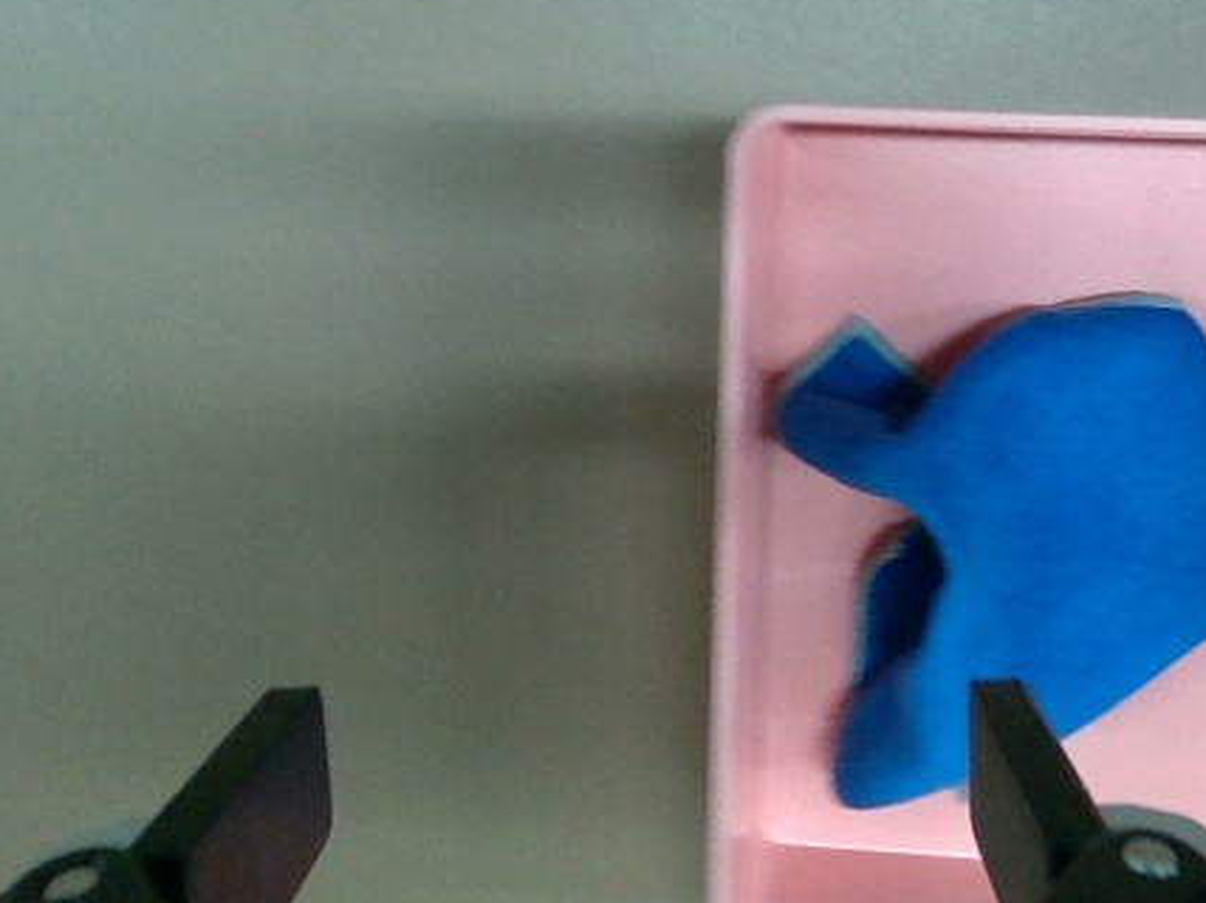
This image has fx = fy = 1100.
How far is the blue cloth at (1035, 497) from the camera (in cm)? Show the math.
True size ≈ 14.7 cm
Edge pixels: (1008, 324), (1072, 731)
Apparent size = √((1072 − 1008)² + (731 − 324)²) = 412 px
Depth = focal length × true size / apparent size = 1100 × 14.7 / 412 = 39.2 cm
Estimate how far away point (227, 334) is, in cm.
42.8
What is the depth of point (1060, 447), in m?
0.374
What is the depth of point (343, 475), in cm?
43.8
